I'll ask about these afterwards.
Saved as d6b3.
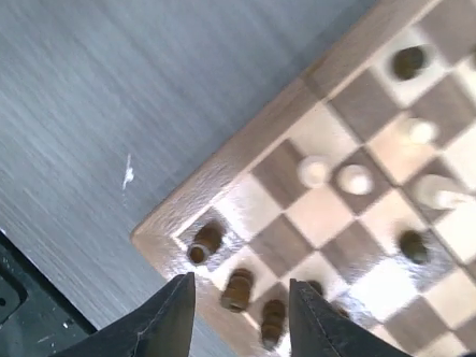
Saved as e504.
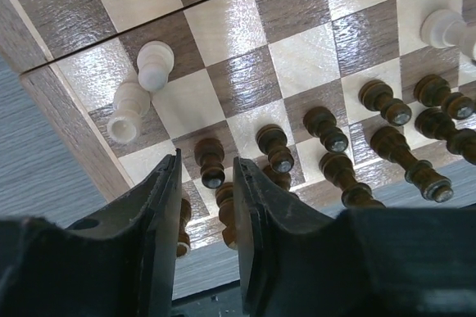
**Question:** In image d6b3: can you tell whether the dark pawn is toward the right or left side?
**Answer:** right

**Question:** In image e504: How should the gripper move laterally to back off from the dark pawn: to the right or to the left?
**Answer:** left

